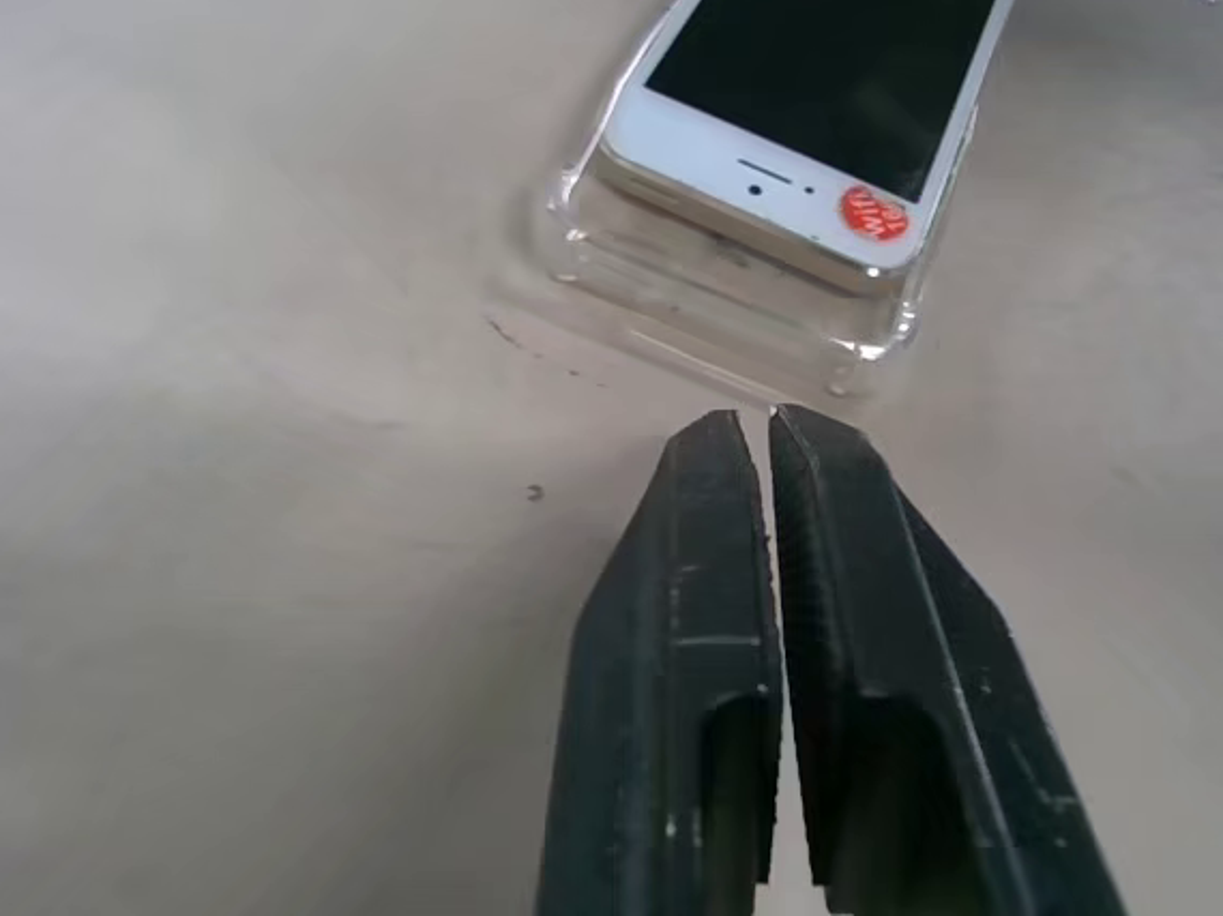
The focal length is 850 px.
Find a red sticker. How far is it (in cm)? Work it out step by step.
Position in the image: (876, 217)
Edge pixels: (841, 200), (904, 231)
Size in the image = √((904 − 841)² + (231 − 200)²) = 70 px
True size ≈ 1.1 cm
Distance from the camera = focal length × true size ÷ size in the image = 850 × 1.1 ÷ 70 = 13.4 cm
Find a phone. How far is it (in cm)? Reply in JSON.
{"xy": [794, 110], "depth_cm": 13.8}
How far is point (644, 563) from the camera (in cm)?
6.7
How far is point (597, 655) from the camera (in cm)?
6.2
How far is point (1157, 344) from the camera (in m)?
0.144
